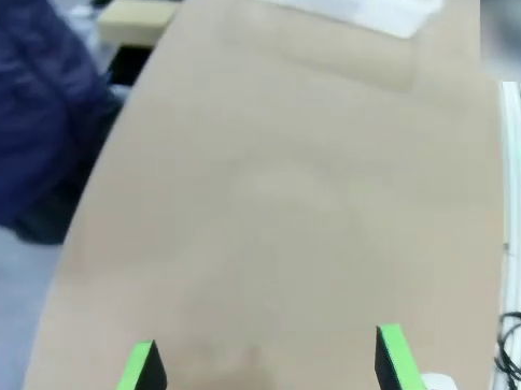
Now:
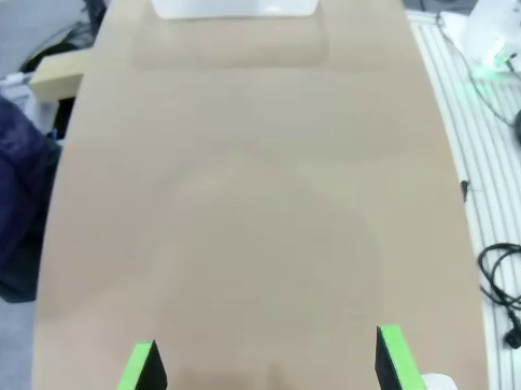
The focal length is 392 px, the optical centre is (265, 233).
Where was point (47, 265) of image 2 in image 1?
[81, 221]
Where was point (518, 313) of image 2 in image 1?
[517, 383]
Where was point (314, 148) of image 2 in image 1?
[380, 176]
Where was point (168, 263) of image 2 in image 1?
[208, 253]
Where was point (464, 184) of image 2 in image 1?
[505, 246]
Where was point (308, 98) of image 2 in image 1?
[385, 123]
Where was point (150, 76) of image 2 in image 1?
[232, 54]
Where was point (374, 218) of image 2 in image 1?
[419, 262]
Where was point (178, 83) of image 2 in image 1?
[259, 69]
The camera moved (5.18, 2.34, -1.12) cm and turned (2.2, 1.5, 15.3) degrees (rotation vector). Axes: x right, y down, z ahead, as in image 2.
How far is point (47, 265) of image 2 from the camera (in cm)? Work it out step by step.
Match in image 1: (81, 221)
Lens distortion: too large to triangulate
Estimated depth ~ 47.5 cm
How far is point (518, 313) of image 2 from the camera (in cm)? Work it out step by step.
Match in image 1: (517, 383)
Lens distortion: too large to triangulate
Estimated depth ~ 59.5 cm
